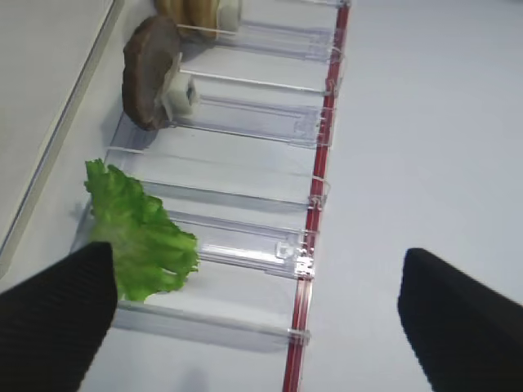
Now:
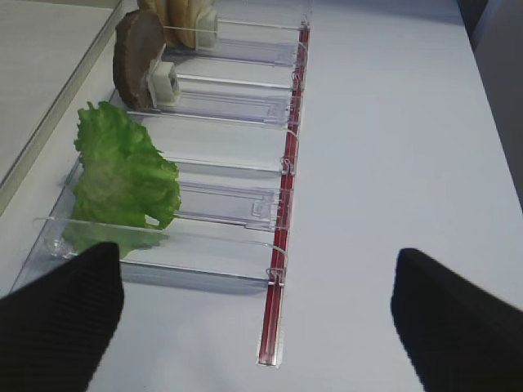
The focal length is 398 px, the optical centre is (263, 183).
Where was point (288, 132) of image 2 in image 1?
[317, 154]
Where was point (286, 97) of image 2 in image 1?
[317, 108]
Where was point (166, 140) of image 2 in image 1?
[183, 162]
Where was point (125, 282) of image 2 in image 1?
[144, 333]
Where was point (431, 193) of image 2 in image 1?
[471, 239]
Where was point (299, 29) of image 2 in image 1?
[337, 6]
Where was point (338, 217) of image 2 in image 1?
[366, 265]
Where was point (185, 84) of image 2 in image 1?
[203, 86]
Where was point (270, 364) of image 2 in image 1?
out of view
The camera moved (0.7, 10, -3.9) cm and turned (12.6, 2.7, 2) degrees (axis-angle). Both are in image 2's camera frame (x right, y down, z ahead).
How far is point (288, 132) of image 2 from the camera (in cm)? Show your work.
In image 1: (317, 154)
Lens distortion: small
With the camera's turn undone = (317, 154) rotated by (-12.6, -2.7, -2) degrees = (299, 240)
Shift in y = 240 - 132 = 108 px
Pixels from centre = 240 - 183 = 57 px
Depth = (focal length * move down - pixels from centre * move ahead) / shift = (398 * 10 - 57 * (-3.9)) / 108 = (3980 - (-222.3)) / 108 = 4202.3 / 108 = 38.9 cm
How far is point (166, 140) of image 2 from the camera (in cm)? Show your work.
In image 1: (183, 162)
Lens distortion: small
With the camera's turn undone = (183, 162) rotated by (-12.6, -2.7, -2) degrees = (163, 254)
Shift in y = 254 - 140 = 114 px
Pixels from centre = 254 - 183 = 71 px
Depth = (focal length * move down - pixels from centre * move ahead) / shift = (398 * 10 - 71 * (-3.9)) / 114 = (3980 - (-276.9)) / 114 = 4256.9 / 114 = 37.3 cm
